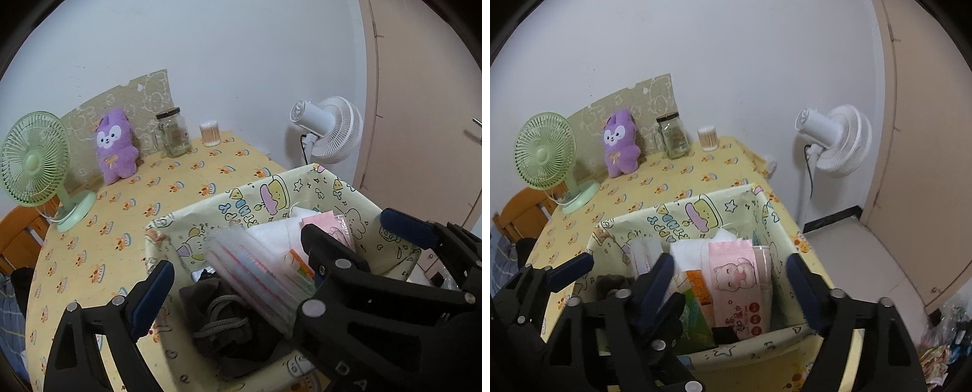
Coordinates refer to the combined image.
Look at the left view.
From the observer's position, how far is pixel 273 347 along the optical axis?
0.387ft

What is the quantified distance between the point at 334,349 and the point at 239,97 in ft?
2.314

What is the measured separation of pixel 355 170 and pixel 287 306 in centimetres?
128.7

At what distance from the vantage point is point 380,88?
0.635 m

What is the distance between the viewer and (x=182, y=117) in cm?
45.4

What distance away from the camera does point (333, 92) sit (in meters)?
0.709

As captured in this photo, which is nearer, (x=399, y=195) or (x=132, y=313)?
(x=132, y=313)

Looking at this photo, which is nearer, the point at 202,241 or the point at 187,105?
the point at 202,241

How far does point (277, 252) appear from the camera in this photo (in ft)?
0.527

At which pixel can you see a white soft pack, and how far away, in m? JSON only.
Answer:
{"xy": [271, 232], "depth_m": 0.174}

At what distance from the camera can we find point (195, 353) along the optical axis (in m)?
0.091

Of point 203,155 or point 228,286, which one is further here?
point 203,155

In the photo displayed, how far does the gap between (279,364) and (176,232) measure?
0.451 feet

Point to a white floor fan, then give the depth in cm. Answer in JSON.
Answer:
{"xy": [328, 129], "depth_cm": 58.6}

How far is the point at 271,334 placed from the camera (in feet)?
0.390

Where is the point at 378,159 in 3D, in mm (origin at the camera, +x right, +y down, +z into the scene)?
(825, -316, 878)

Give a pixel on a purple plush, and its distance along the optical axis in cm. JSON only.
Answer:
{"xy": [116, 151], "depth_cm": 41.2}

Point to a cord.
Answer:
[223, 320]

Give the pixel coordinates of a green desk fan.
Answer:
[33, 159]

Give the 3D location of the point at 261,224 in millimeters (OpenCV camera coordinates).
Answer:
(19, 14, 189)

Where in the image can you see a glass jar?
[175,136]

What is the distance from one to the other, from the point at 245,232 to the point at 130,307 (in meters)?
0.112

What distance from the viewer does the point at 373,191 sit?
1013 mm
